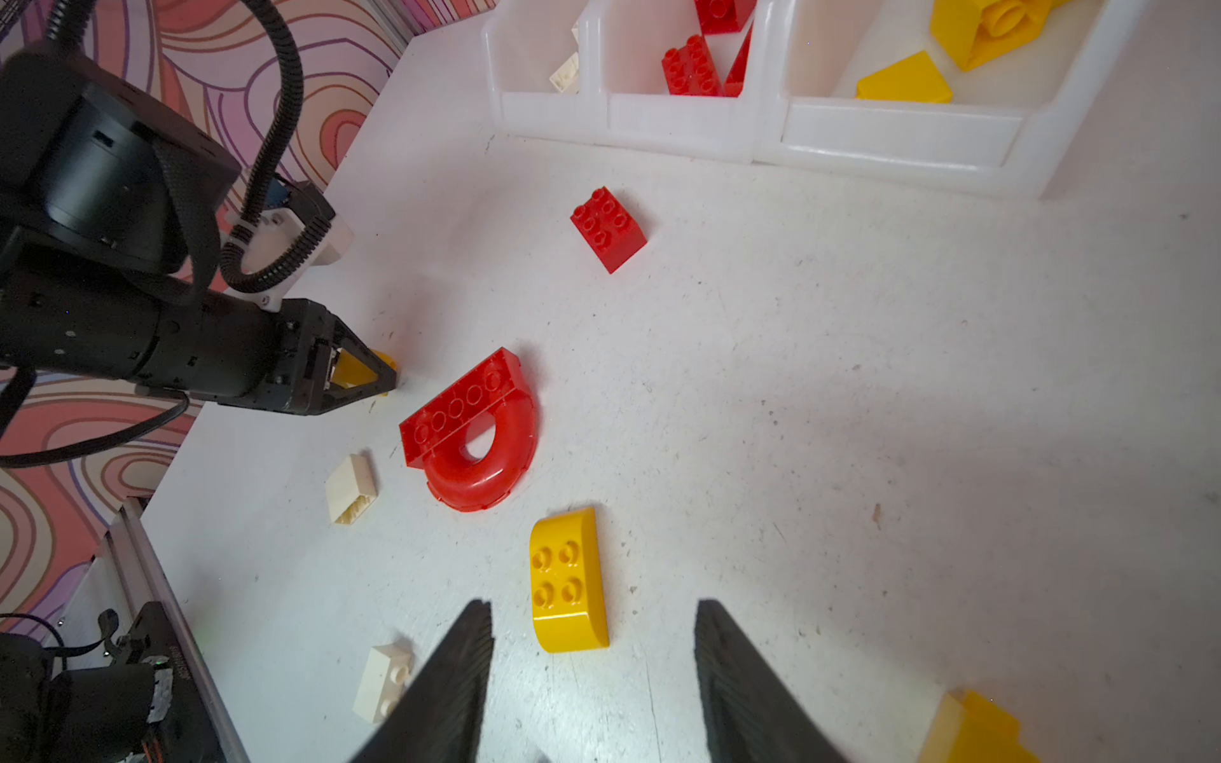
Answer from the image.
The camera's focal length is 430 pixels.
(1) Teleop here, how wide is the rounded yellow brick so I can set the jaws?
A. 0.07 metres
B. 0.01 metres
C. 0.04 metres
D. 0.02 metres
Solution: C
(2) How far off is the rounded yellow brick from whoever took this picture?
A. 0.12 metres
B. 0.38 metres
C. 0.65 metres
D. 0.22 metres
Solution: D
